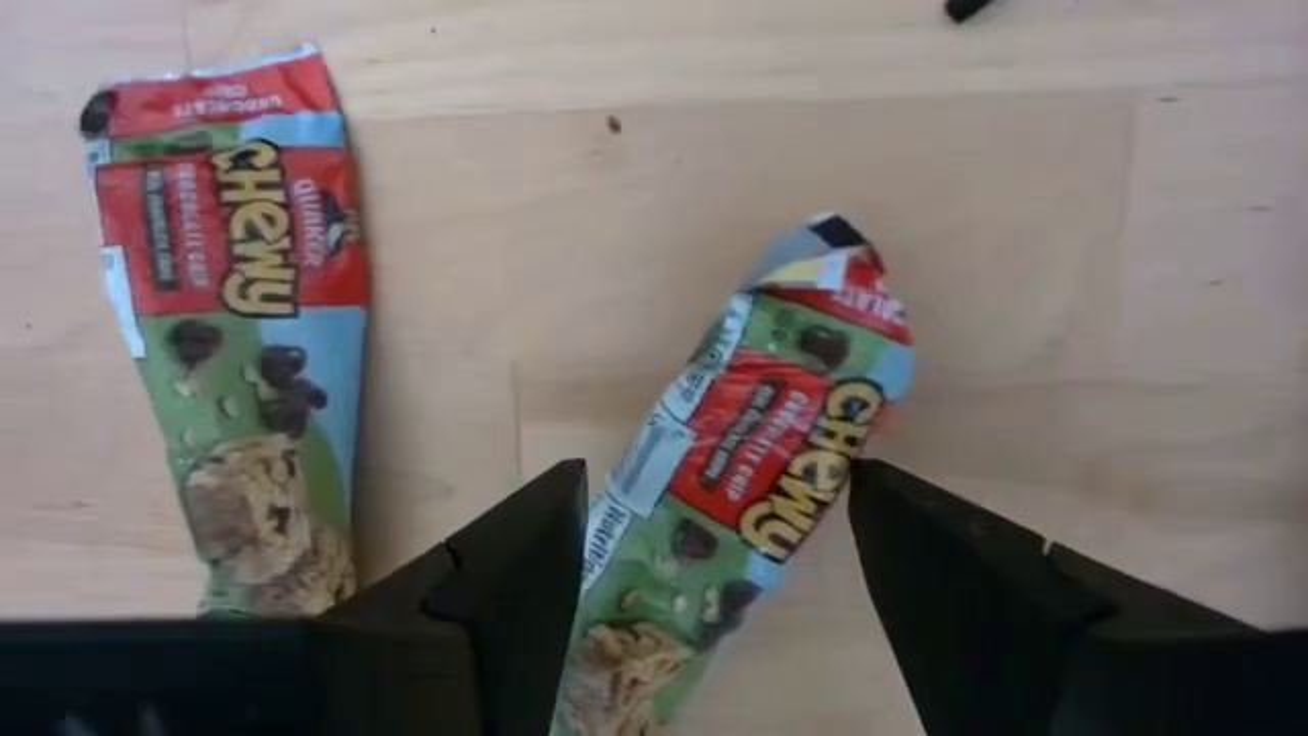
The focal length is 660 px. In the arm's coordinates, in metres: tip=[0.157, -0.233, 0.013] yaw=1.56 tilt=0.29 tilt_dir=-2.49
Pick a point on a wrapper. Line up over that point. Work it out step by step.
Wrapper: at (724, 487)
Spot straight below the gripper: (721, 486)
Gap right in the image ≈ 0.000 m
Gap up in the image ≈ 0.001 m
Image right, in the arm's axes = (cos(yaw), sin(yaw)) = (cos(1.56), sin(1.56)) = (0.011, 1.000)
Image up, in the arm's axes = (-sin(yaw), cos(yaw)) = (-1.000, 0.011)
Move = gap right × image right + gap up × image up = 0.000 × (0.011, 1.000) + 0.001 × (-1.000, 0.011) = (-0.001, 0.000) m
New position = tip + move = (0.157, -0.233) + (-0.001, 0.000) = (0.156, -0.233) m
Distance to move = √((-0.001)² + 0.000²) = 0.001 m
Lined up before moving (within 0.02 m)? 0.001 < 0.02, so yes
